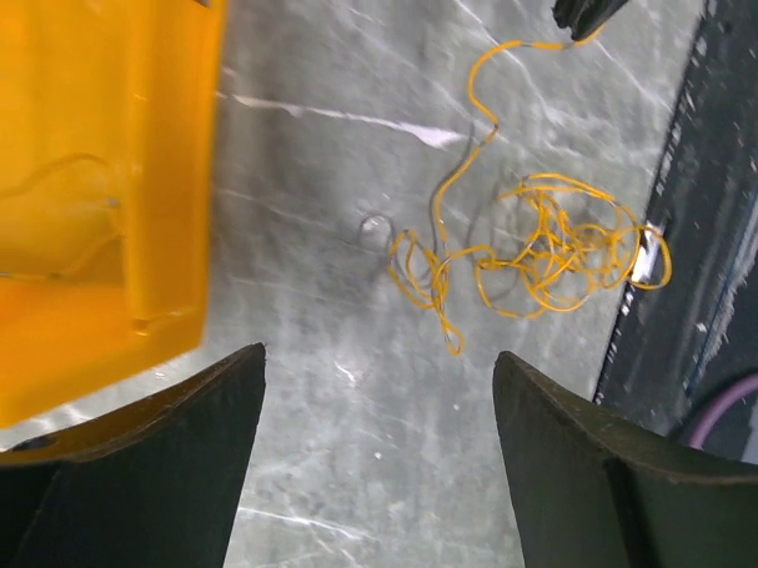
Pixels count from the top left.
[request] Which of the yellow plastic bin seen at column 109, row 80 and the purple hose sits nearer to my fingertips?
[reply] The answer is the yellow plastic bin.
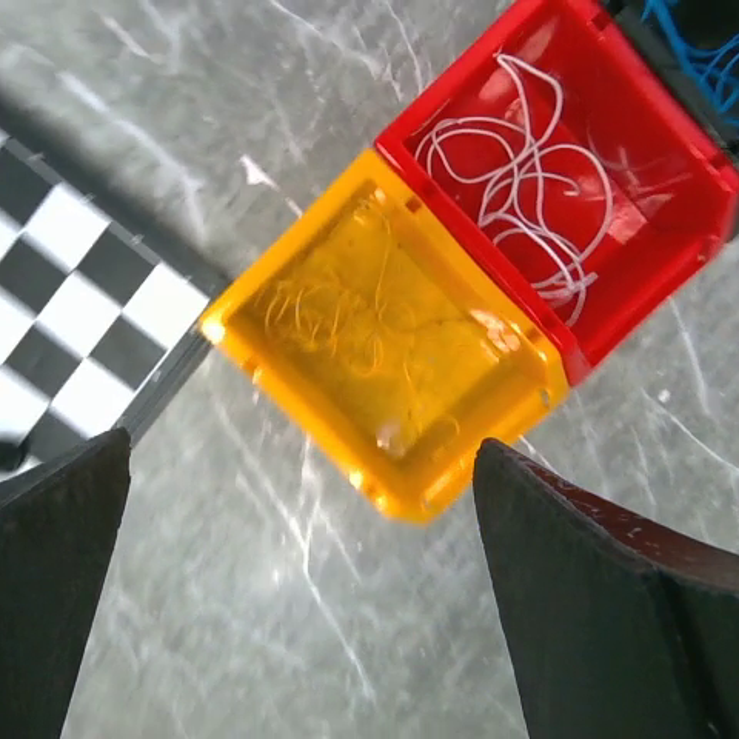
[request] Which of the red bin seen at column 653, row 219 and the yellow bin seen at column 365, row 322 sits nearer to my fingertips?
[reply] The answer is the yellow bin.
